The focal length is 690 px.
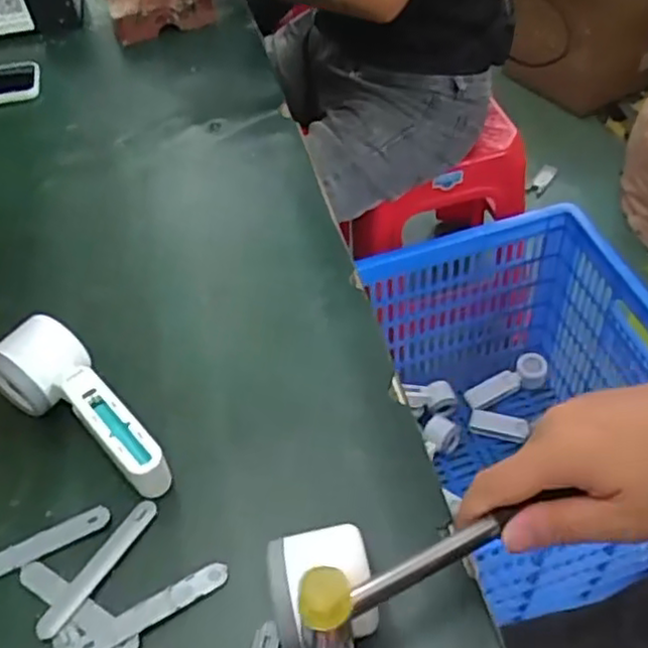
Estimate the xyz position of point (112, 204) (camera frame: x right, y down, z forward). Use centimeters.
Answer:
(-20.7, -11.8, 67.5)

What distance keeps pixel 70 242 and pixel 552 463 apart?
48.4 cm

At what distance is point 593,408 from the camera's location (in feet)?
1.226

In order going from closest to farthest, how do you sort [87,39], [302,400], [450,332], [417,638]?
1. [417,638]
2. [302,400]
3. [87,39]
4. [450,332]

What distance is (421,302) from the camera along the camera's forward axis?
1.167 meters

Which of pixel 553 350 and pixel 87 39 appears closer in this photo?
pixel 87 39

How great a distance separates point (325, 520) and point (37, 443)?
0.704 feet

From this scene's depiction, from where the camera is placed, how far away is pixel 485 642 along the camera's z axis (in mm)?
399

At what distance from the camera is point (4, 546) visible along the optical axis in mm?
461

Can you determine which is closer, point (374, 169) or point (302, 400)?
point (302, 400)

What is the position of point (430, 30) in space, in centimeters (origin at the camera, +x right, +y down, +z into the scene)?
(15.7, -43.0, 98.8)

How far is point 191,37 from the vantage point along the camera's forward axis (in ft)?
2.869

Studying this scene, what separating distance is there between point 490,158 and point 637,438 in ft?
2.848

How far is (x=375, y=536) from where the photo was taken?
1.452 feet

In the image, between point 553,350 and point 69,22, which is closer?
point 69,22

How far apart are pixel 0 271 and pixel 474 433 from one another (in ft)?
3.029

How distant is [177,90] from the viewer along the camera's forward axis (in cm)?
79.3

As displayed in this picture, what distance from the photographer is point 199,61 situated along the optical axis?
2.691ft

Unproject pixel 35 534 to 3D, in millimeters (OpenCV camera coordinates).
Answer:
(-188, 137, 462)

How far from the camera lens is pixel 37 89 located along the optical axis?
0.811m

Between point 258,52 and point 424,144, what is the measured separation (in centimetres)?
29.8

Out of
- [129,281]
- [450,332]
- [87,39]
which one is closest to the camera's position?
[129,281]

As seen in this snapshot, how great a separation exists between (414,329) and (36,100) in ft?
2.298
